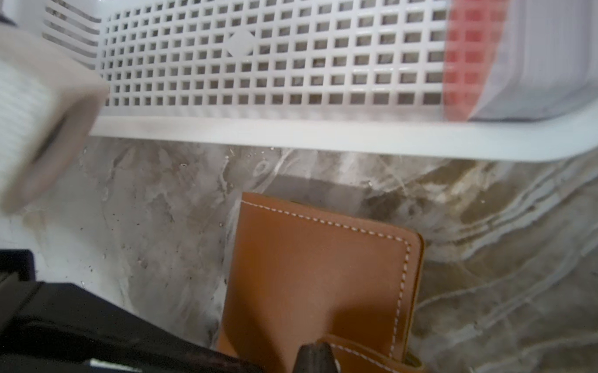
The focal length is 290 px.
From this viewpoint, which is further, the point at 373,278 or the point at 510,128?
the point at 373,278

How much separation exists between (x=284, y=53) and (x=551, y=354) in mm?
146

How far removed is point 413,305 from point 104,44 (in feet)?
0.756

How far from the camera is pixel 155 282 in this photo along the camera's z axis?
0.166 meters

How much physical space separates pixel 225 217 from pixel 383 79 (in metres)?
0.095

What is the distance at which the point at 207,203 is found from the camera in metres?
0.155

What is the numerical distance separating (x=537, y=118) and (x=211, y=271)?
14.1cm

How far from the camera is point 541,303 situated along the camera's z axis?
9.1 cm

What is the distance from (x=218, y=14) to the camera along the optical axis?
0.156m

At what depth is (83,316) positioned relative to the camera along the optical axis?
0.314 feet

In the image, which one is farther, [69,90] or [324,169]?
[324,169]

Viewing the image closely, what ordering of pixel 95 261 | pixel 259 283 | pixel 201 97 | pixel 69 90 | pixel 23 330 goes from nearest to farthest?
pixel 69 90 → pixel 23 330 → pixel 259 283 → pixel 201 97 → pixel 95 261

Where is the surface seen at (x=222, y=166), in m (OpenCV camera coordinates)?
(-0.038, -0.009, 0.152)

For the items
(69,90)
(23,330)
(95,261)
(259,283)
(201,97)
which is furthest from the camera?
(95,261)

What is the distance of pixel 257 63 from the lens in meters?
0.143

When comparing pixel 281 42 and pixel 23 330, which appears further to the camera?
pixel 281 42

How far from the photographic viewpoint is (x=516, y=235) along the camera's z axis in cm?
9.5

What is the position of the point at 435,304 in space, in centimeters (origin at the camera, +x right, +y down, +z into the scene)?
(5.0, 4.1, 10.4)

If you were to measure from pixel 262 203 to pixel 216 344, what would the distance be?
0.076 metres

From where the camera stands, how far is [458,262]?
4.01 inches

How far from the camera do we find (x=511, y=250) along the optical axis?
3.75 inches

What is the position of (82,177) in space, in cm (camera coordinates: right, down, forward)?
(-14.2, -0.5, 20.3)

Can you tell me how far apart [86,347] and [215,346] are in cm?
6.5
